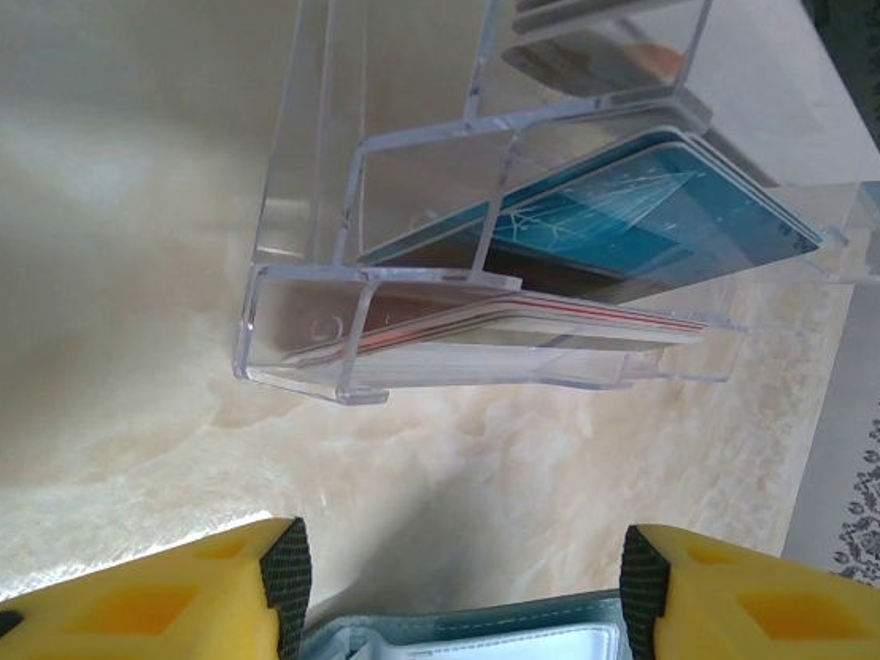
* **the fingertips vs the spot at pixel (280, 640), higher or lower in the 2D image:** higher
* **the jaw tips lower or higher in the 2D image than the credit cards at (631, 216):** lower
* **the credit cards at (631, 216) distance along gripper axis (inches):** 1.0
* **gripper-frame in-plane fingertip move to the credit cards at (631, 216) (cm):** right 2.5, up 4.5
